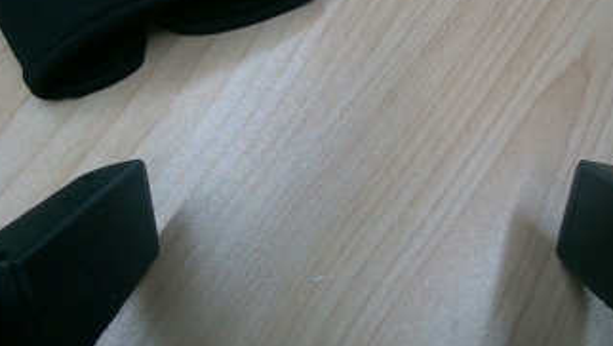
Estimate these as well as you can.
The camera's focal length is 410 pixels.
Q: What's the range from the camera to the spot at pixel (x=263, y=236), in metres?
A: The spot at pixel (x=263, y=236) sits about 0.098 m away.
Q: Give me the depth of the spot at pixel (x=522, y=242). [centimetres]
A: The depth is 9.3 cm.
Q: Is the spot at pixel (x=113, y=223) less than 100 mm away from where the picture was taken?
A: yes
